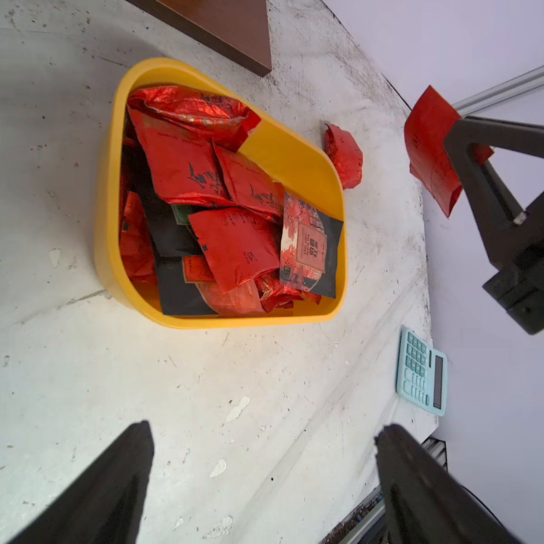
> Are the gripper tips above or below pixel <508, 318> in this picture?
below
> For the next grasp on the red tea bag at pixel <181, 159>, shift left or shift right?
left
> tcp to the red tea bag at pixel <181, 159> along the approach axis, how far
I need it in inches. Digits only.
5.5
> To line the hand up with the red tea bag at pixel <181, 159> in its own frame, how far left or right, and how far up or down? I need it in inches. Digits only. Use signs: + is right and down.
[-2.2, -2.3]
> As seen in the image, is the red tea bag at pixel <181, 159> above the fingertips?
yes
